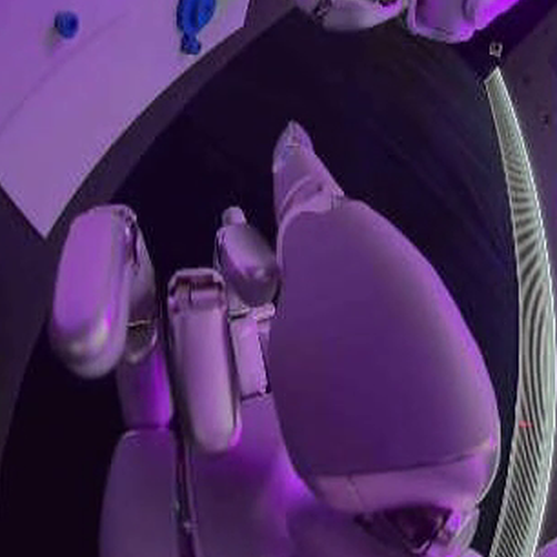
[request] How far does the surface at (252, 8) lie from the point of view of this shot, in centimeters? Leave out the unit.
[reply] 34
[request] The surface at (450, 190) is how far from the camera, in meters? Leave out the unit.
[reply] 1.01
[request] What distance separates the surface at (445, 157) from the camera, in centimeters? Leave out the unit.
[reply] 107
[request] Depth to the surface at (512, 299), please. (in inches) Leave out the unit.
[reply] 40
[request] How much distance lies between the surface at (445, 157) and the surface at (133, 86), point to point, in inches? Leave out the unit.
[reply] 55
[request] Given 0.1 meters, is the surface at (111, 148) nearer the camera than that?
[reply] Nope
